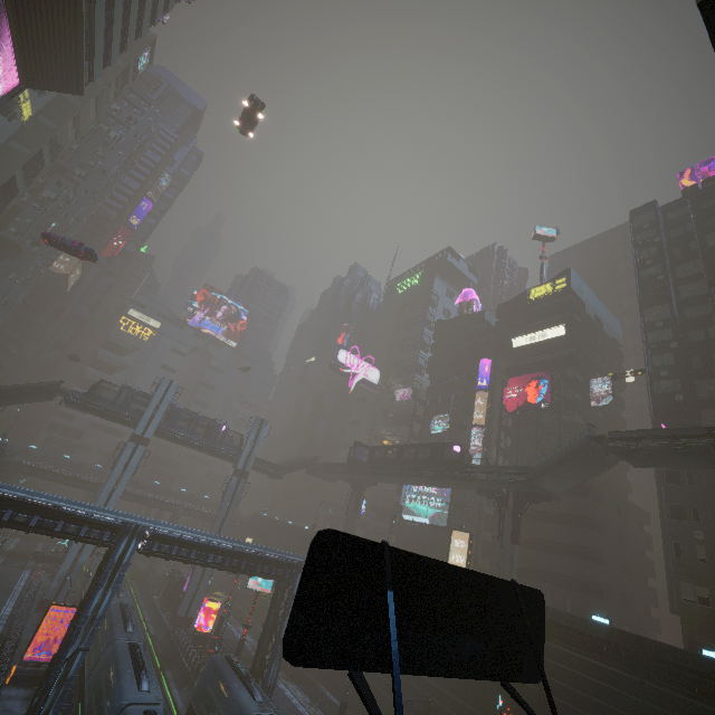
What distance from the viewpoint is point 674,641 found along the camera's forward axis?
57.9 meters

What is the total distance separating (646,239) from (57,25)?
62.4 metres

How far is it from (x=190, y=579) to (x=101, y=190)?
77.0 metres

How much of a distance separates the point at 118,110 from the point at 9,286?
1738 inches

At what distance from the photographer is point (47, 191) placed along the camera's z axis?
61875 millimetres

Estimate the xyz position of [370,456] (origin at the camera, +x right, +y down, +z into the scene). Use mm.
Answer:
(1877, 14442, 52219)

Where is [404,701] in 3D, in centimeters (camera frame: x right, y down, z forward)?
(374, 2709, 2819)

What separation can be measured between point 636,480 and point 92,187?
121226 mm

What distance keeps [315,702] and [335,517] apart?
40785mm

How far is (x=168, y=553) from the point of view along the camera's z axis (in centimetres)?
2536

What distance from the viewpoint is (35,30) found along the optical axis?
2811cm

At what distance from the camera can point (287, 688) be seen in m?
36.2

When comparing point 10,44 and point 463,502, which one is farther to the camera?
point 463,502

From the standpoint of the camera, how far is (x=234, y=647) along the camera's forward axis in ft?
139

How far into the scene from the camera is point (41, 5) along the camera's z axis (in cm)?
2677

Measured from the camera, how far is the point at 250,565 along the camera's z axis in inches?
1109

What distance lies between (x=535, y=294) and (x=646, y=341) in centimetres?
1863

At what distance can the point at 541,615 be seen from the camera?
31.7 ft

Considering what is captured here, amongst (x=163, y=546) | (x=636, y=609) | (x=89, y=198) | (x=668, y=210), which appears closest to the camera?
(x=163, y=546)

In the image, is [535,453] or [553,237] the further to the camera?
[553,237]

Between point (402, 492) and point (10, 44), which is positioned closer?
point (10, 44)

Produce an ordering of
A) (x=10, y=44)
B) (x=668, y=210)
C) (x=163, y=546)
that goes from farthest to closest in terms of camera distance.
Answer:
(x=668, y=210) > (x=10, y=44) > (x=163, y=546)

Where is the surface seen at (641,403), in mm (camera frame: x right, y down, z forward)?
(60692, 9897, 76312)
